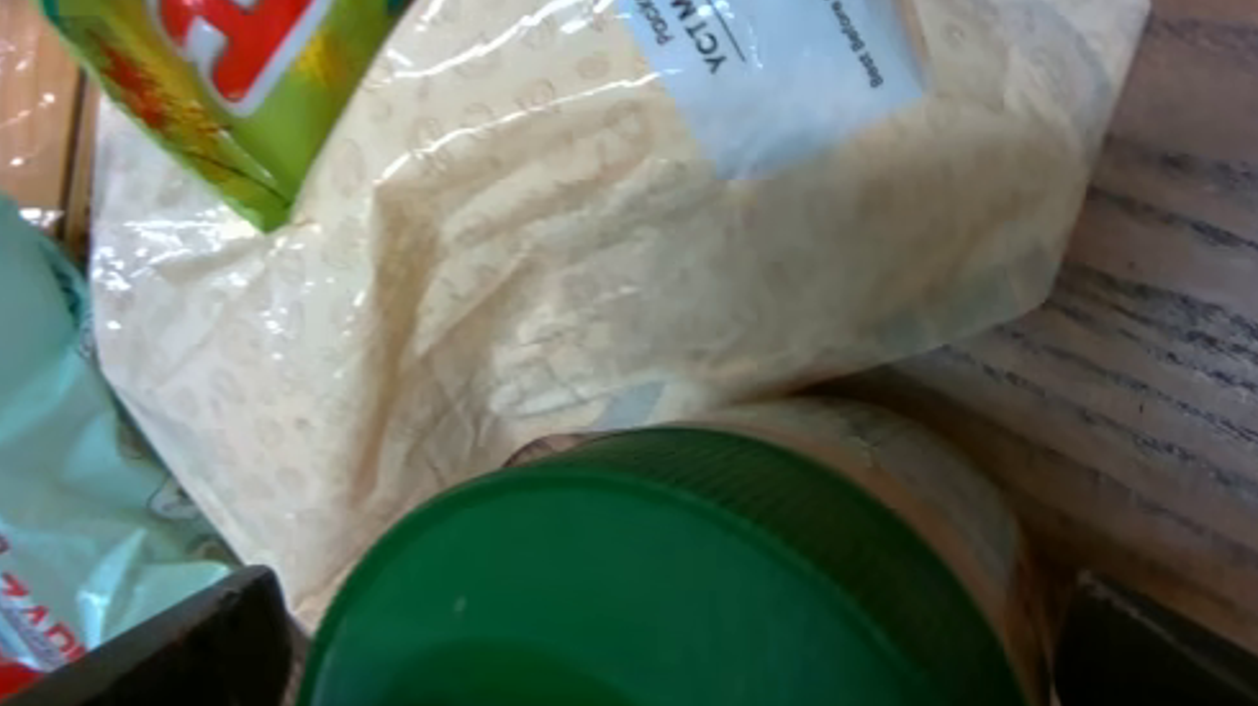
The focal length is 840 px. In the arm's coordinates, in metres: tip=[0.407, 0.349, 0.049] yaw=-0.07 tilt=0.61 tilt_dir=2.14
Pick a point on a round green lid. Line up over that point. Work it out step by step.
Round green lid: pixel (655, 607)
Where the gripper would land: (666, 615)
Offset right in the picture ≈ 0.012 m
Offset up in the picture ≈ 0.011 m
Picture right, in the arm's axes = (cos(yaw), sin(yaw)) = (cos(-0.07), sin(-0.07)) = (0.998, -0.070)
Picture up, in the arm's axes = (-sin(yaw), cos(yaw)) = (0.070, 0.998)
Move = offset right · picture right + offset up · picture up = 0.012 · (0.998, -0.070) + 0.011 · (0.070, 0.998) = (0.013, 0.010) m
Target = tip + move = (0.407, 0.349) + (0.013, 0.010) = (0.420, 0.359) m
Length of the move = √(0.013² + 0.010²) = 0.016 m
Lined up to begin with (within 0.02 m)? 0.016 < 0.02, so yes
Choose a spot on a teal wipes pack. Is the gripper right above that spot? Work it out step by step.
Teal wipes pack: pixel (68, 540)
Where the gripper would land: (666, 615)
Offset right in the picture ≈ -0.126 m
Offset up in the picture ≈ -0.007 m (as if seen from straight overhead; perspective puts the point's pixel above the landing spot)
Picture right, in the arm's axes = (cos(yaw), sin(yaw)) = (cos(-0.07), sin(-0.07)) = (0.998, -0.070)
Picture up, in the arm's axes = (-sin(yaw), cos(yaw)) = (0.070, 0.998)
Move = offset right · picture right + offset up · picture up = -0.126 · (0.998, -0.070) + (-0.007) · (0.070, 0.998) = (-0.126, 0.002) m
Target = tip + move = (0.407, 0.349) + (-0.126, 0.002) = (0.281, 0.351) m
Length of the move = √((-0.126)² + 0.002²) = 0.126 m
Lined up (within 0.02 m)? 0.126 ≥ 0.02, so no
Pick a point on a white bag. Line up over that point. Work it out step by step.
White bag: pixel (702, 173)
Where the gripper would land: (666, 615)
Offset right in the picture ≈ -0.001 m
Offset up in the picture ≈ 0.053 m
Picture right, in the arm's axes = (cos(yaw), sin(yaw)) = (cos(-0.07), sin(-0.07)) = (0.998, -0.070)
Picture up, in the arm's axes = (-sin(yaw), cos(yaw)) = (0.070, 0.998)
Move = offset right · picture right + offset up · picture up = -0.001 · (0.998, -0.070) + 0.053 · (0.070, 0.998) = (0.003, 0.053) m
Target = tip + move = (0.407, 0.349) + (0.003, 0.053) = (0.410, 0.402) m
Length of the move = √(0.003² + 0.053²) = 0.053 m
Lined up to begin with (within 0.02 m)? 0.053 ≥ 0.02, so no
